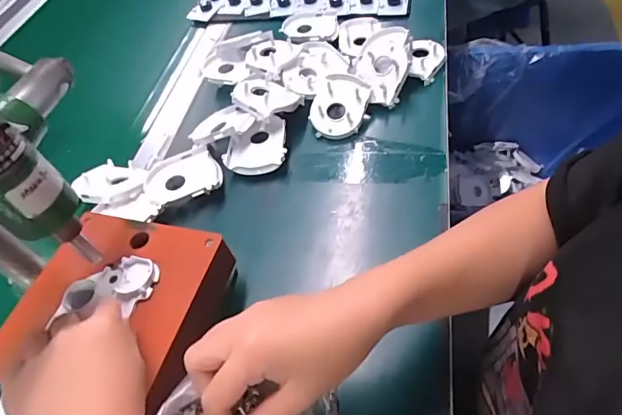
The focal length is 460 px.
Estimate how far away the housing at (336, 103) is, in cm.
56.7
